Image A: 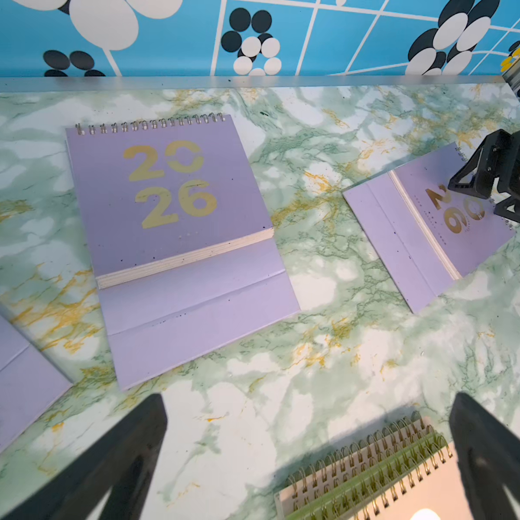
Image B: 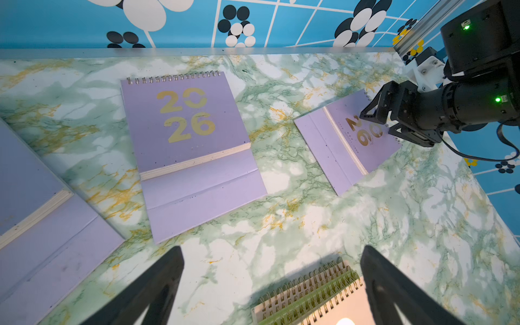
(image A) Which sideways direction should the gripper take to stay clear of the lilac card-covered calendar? Left
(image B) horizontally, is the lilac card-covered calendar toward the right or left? Right
